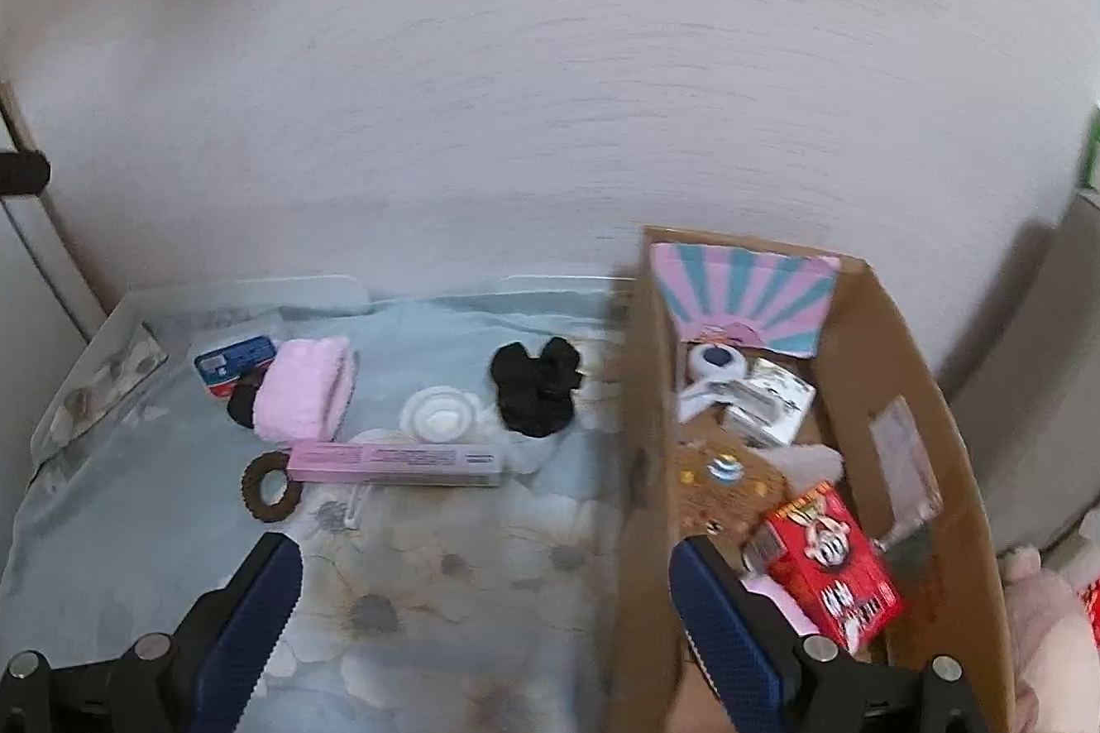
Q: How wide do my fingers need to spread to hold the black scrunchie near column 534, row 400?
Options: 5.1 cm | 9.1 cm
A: 5.1 cm
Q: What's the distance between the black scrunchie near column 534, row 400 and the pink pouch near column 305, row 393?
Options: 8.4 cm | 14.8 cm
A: 14.8 cm
